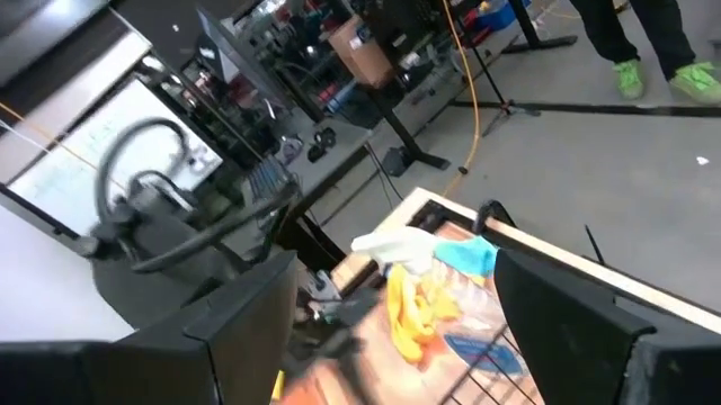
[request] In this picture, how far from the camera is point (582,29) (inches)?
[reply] about 111.2 inches
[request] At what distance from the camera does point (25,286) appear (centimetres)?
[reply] about 273.9 centimetres
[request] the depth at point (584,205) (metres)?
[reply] about 1.678 metres
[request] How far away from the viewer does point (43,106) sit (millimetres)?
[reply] about 2836 millimetres
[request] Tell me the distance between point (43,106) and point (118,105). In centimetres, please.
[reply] about 59.8 centimetres
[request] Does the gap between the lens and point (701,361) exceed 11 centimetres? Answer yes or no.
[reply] no
